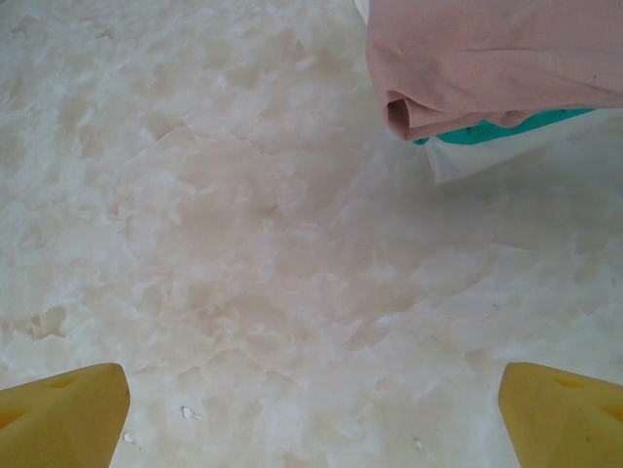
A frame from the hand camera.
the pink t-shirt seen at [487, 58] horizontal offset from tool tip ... 0.081 m right.
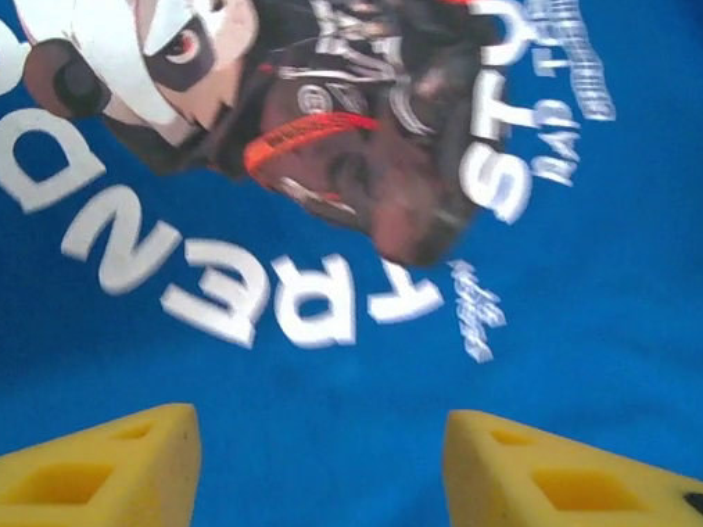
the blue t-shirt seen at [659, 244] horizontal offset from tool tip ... 0.152 m right.
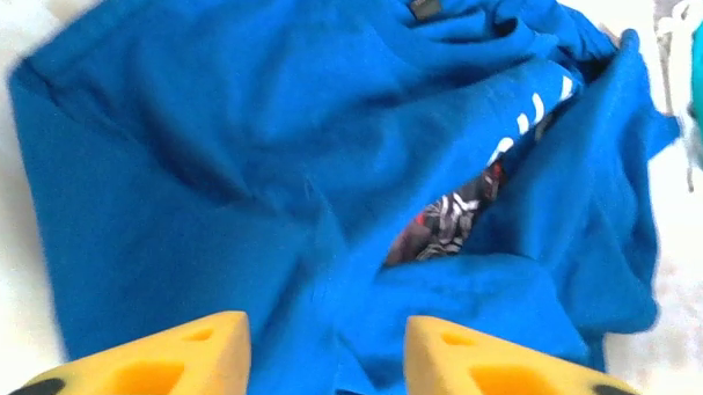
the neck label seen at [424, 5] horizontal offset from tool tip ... 0.055 m right.
